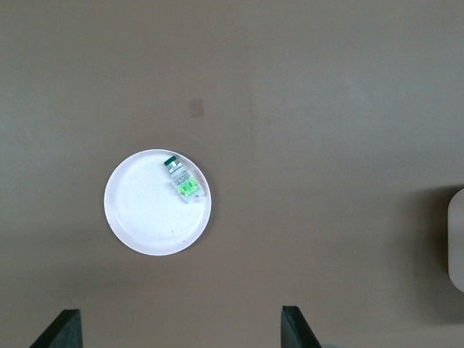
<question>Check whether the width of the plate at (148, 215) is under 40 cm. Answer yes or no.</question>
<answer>yes</answer>
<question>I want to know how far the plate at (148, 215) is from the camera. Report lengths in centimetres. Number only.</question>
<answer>59.9</answer>
